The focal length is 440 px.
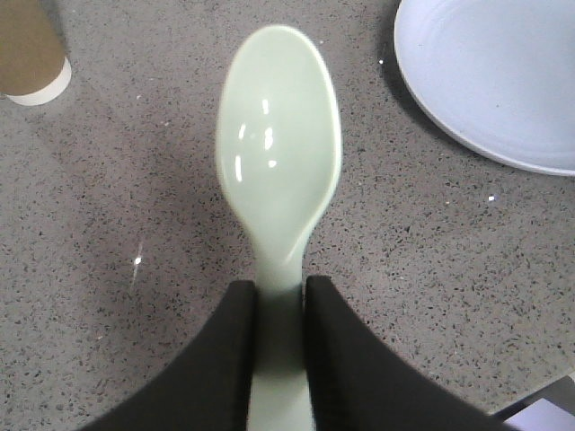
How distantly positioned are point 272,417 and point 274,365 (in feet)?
0.040

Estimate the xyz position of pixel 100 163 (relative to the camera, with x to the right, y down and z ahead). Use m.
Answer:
(-0.135, -0.026, 0.344)

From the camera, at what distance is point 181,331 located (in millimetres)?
285

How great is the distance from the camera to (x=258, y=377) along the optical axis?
10.8 centimetres

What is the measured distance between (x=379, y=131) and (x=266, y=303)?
0.248m

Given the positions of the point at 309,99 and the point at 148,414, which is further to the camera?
the point at 309,99

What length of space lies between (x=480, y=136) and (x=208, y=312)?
22.2 centimetres

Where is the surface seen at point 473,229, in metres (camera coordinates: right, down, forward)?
(0.131, 0.021, 0.296)

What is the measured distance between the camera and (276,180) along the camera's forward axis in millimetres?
124

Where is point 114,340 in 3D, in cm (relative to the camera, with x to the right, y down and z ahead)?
(-10.3, 9.2, 28.8)

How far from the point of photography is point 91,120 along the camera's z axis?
363mm

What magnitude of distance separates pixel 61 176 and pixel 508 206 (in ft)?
1.062

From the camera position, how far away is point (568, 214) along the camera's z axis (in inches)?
11.57

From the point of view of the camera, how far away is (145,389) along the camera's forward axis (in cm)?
7.0

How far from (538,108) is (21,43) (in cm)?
36.9

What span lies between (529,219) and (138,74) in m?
0.319

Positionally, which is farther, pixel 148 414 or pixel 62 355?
pixel 62 355

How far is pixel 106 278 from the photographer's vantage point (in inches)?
11.99

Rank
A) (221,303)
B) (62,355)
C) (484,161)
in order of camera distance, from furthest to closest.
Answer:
(484,161) → (62,355) → (221,303)

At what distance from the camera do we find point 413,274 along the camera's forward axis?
287 mm

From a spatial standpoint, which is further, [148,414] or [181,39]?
[181,39]

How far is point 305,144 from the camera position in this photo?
0.122 m

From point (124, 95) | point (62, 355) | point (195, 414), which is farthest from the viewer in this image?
point (124, 95)
